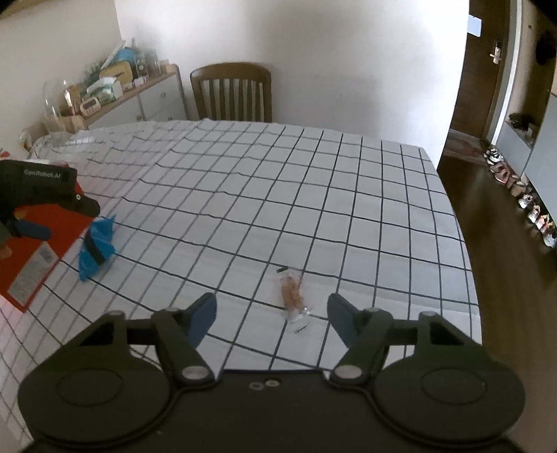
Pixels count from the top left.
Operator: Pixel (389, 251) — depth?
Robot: 27.0 cm
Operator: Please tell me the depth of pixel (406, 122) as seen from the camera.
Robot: 94.0 cm
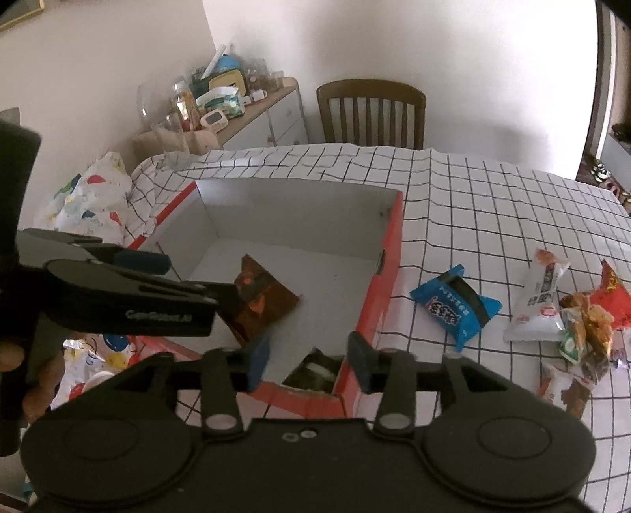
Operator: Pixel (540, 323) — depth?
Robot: 22.1 cm
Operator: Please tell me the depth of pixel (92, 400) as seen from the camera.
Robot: 5.3 cm
